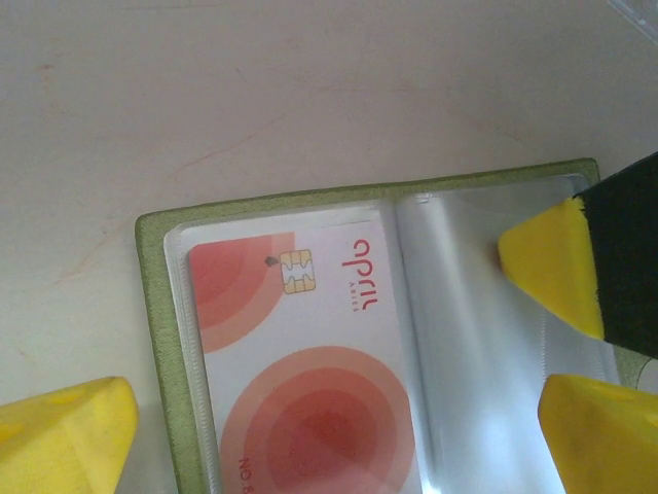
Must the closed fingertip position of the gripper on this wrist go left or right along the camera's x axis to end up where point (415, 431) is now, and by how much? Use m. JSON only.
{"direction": "right", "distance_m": 0.024}

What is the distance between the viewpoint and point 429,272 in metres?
0.12

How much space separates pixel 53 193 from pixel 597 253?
14.1cm

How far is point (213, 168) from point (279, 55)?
0.136 ft

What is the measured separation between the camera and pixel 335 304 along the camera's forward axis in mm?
116

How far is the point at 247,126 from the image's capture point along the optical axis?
0.403 ft

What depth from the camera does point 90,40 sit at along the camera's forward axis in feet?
0.37

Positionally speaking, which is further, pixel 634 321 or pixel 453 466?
pixel 453 466

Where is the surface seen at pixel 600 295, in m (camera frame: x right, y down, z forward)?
(0.064, 0.012, 0.095)

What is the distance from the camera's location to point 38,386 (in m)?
0.11

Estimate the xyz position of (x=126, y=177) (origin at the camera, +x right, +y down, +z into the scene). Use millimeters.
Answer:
(-58, -20, 115)

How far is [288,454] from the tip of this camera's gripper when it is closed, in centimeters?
3.0

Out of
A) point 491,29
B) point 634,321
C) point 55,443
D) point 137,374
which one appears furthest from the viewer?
point 491,29

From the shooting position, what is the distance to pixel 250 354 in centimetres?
11.0

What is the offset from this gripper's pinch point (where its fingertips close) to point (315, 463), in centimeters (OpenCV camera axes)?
(-0.6, 2.5, 1.8)

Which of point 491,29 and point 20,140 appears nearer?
point 20,140

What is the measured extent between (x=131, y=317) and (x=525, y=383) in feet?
0.40

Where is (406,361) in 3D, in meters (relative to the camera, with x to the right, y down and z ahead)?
(0.023, 0.034, 0.121)

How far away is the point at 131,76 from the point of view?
0.380 feet

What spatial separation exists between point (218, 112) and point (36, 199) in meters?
0.06

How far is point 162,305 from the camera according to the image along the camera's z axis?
0.11 m

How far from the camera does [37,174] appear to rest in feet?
0.36

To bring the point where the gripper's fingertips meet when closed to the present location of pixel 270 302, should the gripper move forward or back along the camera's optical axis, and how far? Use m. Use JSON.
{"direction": "forward", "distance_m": 0.018}

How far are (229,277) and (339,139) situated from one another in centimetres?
5.6

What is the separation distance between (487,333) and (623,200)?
0.06 meters

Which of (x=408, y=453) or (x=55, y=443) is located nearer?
(x=55, y=443)

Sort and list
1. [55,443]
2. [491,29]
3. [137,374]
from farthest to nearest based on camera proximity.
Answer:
[491,29], [137,374], [55,443]
